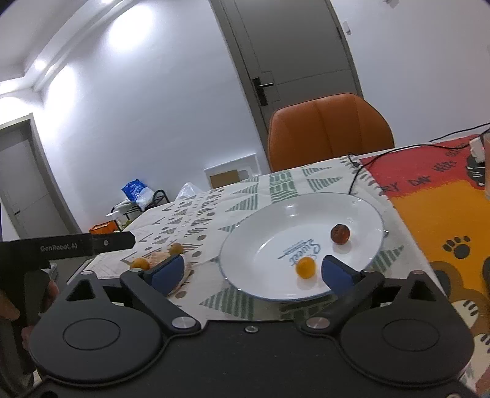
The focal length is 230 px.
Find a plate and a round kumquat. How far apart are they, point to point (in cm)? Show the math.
Plate: pixel (260, 233), depth ≈ 34.1 cm
Round kumquat: pixel (305, 267), depth ≈ 24.4 cm
Difference across the image ≈ 5.4 cm
Depth difference = 34.1 - 24.4 = 9.7 cm
Straight-line distance = √(difference across the image² + depth difference²) = √(5.4² + 9.7²) = 11.1 cm
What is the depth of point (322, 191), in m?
0.43
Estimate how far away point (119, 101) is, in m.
1.73
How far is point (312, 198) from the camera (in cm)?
34.7
